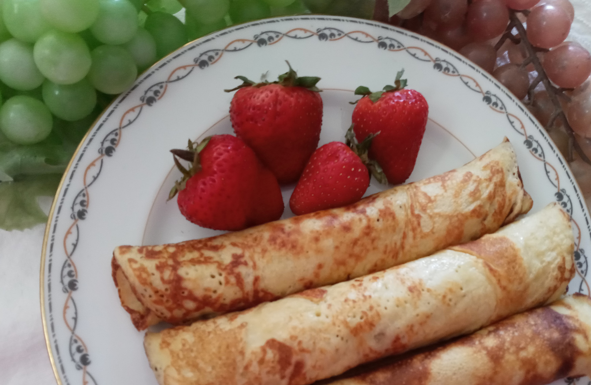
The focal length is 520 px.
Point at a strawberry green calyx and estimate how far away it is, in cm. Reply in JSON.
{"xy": [283, 81], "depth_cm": 22.1}
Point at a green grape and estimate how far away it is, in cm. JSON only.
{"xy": [62, 57], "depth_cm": 21.3}
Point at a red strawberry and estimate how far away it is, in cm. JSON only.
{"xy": [279, 121], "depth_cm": 22.1}
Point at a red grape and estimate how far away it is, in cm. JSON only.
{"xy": [547, 26], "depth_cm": 25.9}
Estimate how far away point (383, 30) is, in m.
0.268
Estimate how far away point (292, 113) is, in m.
0.220
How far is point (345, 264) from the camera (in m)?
0.229
